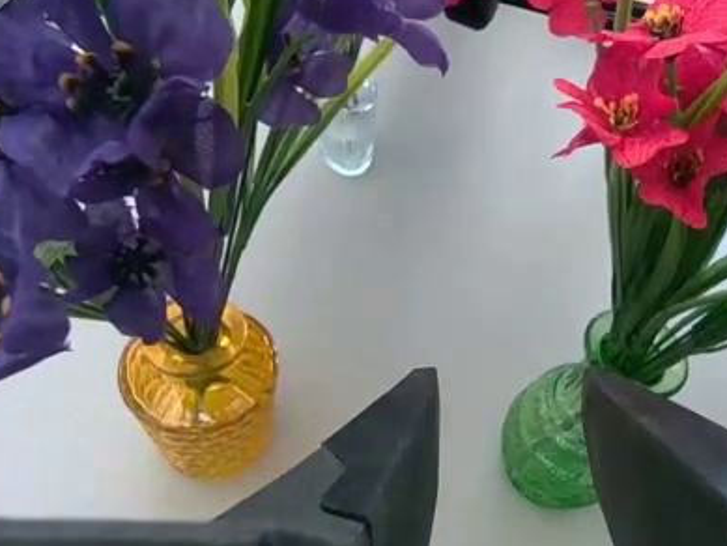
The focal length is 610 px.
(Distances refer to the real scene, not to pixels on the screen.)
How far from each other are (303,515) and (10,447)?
1.138 ft

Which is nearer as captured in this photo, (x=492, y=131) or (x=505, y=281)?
(x=505, y=281)

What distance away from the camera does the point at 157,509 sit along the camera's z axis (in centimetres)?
33.5

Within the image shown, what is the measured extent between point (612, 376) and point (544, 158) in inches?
19.81

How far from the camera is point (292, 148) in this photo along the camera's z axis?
0.757ft

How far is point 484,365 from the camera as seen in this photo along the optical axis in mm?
411

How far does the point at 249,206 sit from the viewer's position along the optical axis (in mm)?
253

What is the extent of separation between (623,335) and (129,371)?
224 millimetres

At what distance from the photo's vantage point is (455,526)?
33.9cm

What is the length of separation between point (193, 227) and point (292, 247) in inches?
13.21

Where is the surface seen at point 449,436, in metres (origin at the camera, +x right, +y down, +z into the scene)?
(0.055, 0.103, 0.375)

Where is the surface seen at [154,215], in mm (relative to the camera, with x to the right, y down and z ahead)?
(-38, -10, 120)

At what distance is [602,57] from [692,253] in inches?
3.54

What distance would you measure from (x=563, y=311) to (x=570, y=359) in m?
0.043

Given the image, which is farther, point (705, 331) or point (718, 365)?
point (718, 365)

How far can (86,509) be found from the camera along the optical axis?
0.331 meters

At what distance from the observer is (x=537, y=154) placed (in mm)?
565

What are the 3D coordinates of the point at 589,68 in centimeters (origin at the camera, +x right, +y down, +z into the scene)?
(26.1, -23.7, 67.6)

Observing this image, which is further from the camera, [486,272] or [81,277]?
[486,272]

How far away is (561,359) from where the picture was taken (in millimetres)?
420

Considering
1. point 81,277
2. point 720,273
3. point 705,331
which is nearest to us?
point 81,277

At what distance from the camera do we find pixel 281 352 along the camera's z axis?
0.402 metres

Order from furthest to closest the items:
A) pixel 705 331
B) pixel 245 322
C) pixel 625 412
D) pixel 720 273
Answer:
pixel 245 322
pixel 705 331
pixel 720 273
pixel 625 412
